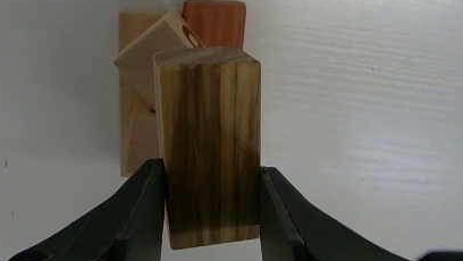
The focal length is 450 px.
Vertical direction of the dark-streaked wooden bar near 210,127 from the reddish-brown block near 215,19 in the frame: down
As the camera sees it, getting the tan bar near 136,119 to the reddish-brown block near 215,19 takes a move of 0.04 m to the right, 0.05 m up and 0.02 m back.
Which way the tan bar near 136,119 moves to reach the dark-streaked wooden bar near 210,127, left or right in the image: right.
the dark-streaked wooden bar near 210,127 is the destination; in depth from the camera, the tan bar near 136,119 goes closer
